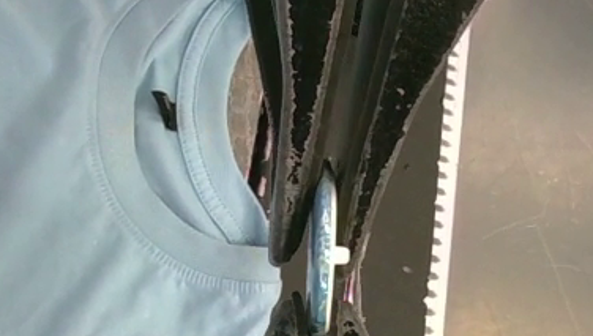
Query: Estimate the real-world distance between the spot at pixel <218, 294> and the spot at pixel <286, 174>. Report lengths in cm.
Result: 22.0 centimeters
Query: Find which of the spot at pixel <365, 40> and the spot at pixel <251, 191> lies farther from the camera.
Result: the spot at pixel <251, 191>
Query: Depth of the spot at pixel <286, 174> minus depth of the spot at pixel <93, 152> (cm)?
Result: -20.8 centimeters
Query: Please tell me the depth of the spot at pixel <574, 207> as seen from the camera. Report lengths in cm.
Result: 46.9 centimeters
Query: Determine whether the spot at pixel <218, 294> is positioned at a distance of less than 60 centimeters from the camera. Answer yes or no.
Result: yes
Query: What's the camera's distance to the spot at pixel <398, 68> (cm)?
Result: 11.4 centimeters
